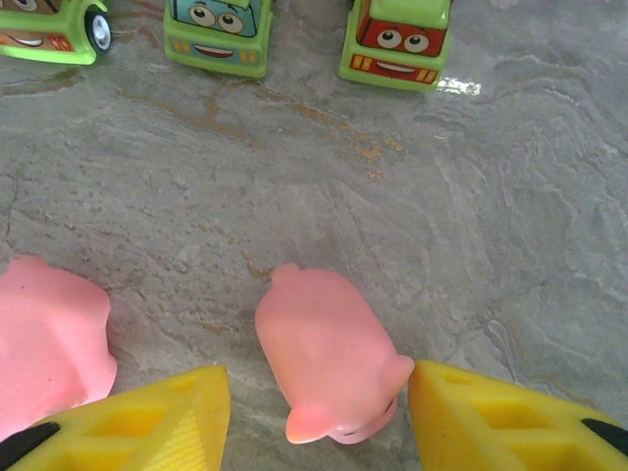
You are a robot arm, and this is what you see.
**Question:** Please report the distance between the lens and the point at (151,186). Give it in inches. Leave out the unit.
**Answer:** 4.6

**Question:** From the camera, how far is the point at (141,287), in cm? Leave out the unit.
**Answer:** 11.3

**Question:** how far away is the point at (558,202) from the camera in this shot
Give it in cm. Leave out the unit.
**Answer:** 11.8

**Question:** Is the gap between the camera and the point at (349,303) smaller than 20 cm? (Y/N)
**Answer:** Y.

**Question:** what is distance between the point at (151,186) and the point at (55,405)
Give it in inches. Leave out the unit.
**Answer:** 2.4

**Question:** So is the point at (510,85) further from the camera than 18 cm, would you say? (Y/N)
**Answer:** N.

